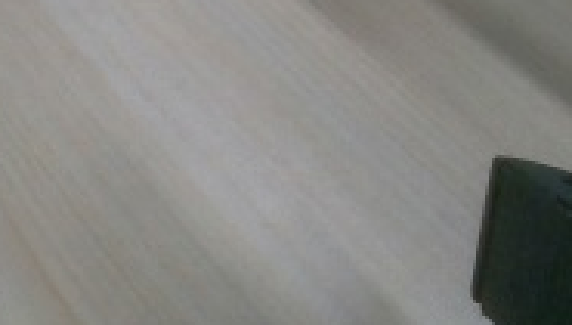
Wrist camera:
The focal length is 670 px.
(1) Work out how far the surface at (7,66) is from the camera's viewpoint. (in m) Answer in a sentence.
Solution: The depth of the surface at (7,66) is 0.150 metres.
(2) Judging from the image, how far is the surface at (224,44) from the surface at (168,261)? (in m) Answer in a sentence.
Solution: The surface at (224,44) and the surface at (168,261) are 0.052 metres apart.
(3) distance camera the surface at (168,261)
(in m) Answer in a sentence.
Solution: From where the picture was taken, the surface at (168,261) is about 0.136 metres away.
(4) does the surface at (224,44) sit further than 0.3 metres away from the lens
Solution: No
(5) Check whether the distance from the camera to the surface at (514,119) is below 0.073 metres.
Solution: No
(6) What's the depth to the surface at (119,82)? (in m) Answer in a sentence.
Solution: The range from the camera to the surface at (119,82) is 0.150 metres.
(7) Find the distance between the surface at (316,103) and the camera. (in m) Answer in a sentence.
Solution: The surface at (316,103) is at a depth of 0.152 metres.
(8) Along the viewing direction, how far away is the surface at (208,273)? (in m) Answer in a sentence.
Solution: In this image, the depth of the surface at (208,273) is roughly 0.136 metres.
